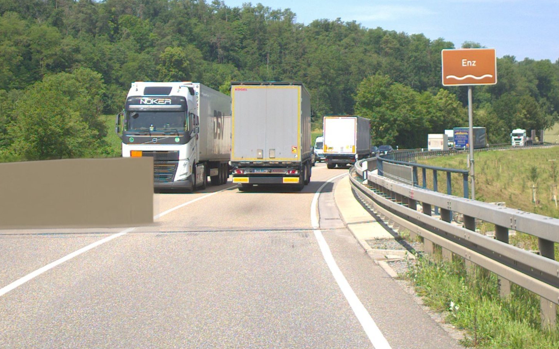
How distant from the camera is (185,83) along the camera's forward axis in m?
48.1

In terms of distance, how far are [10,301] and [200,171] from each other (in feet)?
111

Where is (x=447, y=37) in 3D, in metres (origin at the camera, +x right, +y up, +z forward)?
(2.81, 2.27, 21.90)

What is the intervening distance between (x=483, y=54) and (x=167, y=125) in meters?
25.9

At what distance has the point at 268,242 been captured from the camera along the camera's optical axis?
2154cm

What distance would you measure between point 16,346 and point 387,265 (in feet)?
26.7

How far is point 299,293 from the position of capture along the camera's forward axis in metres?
13.9

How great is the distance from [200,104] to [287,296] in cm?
3365

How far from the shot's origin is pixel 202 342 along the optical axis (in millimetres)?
10287

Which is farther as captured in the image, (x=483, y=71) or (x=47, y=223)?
(x=47, y=223)

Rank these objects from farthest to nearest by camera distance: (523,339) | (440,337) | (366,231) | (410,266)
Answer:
1. (366,231)
2. (410,266)
3. (440,337)
4. (523,339)

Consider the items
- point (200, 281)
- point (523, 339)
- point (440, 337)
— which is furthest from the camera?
point (200, 281)

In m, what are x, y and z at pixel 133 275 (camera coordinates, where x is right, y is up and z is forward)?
(-1.74, -1.20, 15.56)

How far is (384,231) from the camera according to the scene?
23296mm

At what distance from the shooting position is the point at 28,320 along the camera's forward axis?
11.5 meters

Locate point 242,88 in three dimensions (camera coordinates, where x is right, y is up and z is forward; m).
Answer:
(-1.31, 3.01, 46.08)

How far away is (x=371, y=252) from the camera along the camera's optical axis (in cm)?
1967

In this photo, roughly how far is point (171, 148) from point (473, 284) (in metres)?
33.3

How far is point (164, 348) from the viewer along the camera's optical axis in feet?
32.8

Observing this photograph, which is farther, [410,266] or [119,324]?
[410,266]

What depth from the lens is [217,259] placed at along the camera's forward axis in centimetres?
1824

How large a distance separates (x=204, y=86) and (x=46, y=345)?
39.1 meters

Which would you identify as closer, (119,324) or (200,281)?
(119,324)
